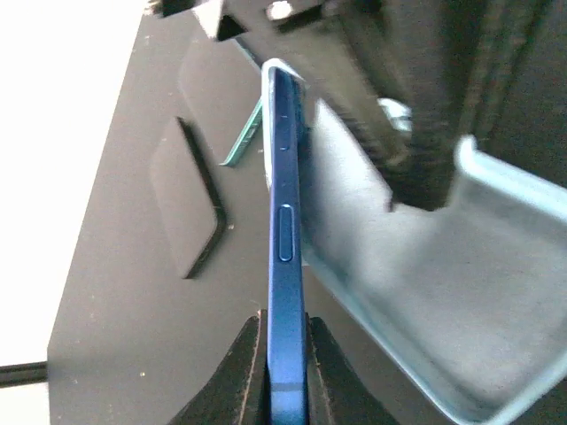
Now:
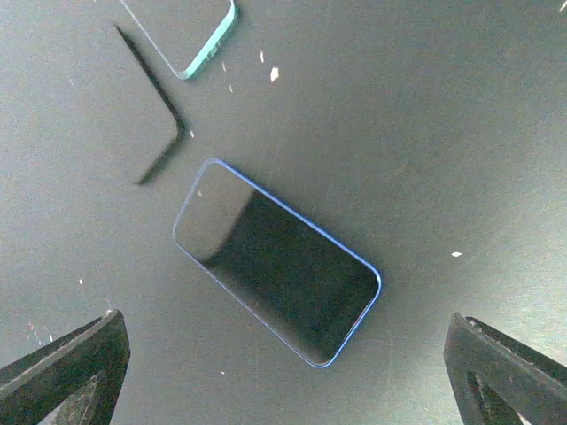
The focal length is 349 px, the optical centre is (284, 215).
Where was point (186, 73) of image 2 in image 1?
[226, 160]
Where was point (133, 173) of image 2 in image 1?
[182, 267]
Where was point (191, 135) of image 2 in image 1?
[230, 227]
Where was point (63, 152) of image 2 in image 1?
[140, 240]
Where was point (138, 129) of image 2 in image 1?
[187, 220]
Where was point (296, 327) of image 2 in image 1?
out of view
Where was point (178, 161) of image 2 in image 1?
[219, 256]
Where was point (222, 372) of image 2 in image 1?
out of view
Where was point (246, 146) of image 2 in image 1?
hidden
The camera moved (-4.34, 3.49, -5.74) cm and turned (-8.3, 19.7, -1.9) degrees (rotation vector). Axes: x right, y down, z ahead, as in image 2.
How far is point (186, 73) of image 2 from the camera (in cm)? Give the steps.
Same point in image 1: (226, 160)
Lens distortion: small
With the camera's turn undone = (226, 160) rotated by (8.3, -19.7, 1.9) degrees = (87, 91)
Disparity in x = 87 - 186 = -99 px
Pixels from centre = 87 - 284 = -197 px
Depth = (focal length · move right - pixels from centre · move ahead) / disparity = (349 · (-4.34) - (-197) · (-5.74)) / (-99) = (-1514.66 - 1130.78) / (-99) = -2645.44 / (-99) = 26.7 cm
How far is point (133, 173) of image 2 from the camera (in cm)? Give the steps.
Same point in image 1: (182, 267)
Lens distortion: small
With the camera's turn undone = (182, 267) rotated by (8.3, -19.7, 1.9) degrees = (31, 214)
Disparity in x = 31 - 133 = -102 px
Pixels from centre = 31 - 284 = -253 px
Depth = (focal length · move right - pixels from centre · move ahead) / disparity = (349 · (-4.34) - (-253) · (-5.74)) / (-102) = (-1514.66 - 1452.22) / (-102) = -2966.88 / (-102) = 29.1 cm
